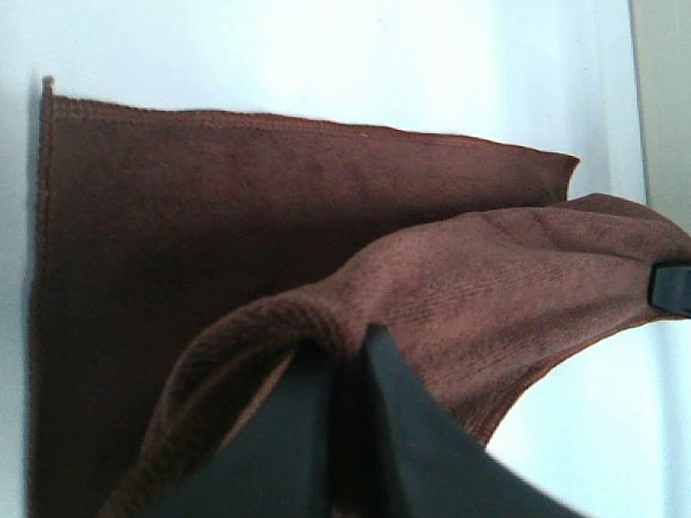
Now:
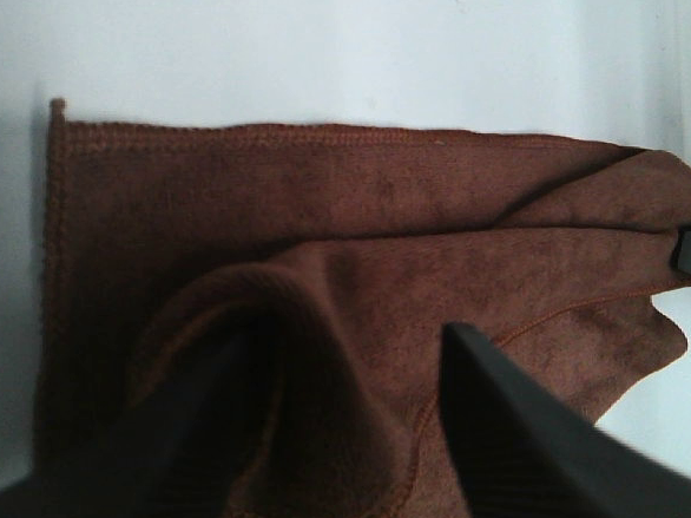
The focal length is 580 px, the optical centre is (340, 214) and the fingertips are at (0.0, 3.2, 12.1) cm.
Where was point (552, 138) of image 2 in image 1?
[470, 139]
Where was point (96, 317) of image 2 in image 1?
[74, 242]
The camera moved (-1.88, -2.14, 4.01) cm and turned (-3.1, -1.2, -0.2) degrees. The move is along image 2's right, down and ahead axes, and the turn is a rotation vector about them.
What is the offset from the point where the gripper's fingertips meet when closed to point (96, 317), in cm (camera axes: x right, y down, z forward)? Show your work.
In image 1: (74, 242)
Lens distortion: small
Corrected for the turn = (74, 242) rotated by (3.1, 1.2, 0.2) degrees = (89, 210)
Parallax in y = 210 - 317 = -107 px
Pixels from centre = 210 - 214 = -4 px
Depth = (focal length * move down - pixels from centre * move ahead) / parallax = (580 * (-2.14) - (-4) * 4.01) / (-107) = (-1241.2 - (-16.04)) / (-107) = -1225.16 / (-107) = 11.5 cm
Right of the camera = (x - centre x) * depth / focal length = (96 - 340) * 11.5 / 580 = -4.8 cm
Down from the camera = (y - centre y) * depth / focal length = (317 - 214) * 11.5 / 580 = 2.0 cm
Offset = (right, down, depth) - fingertips = (-4.8, 2.0, 11.5) - (0.0, 3.2, 12.1) = (-4.8, -1.2, -0.6) cm
Between the fingers? maybe
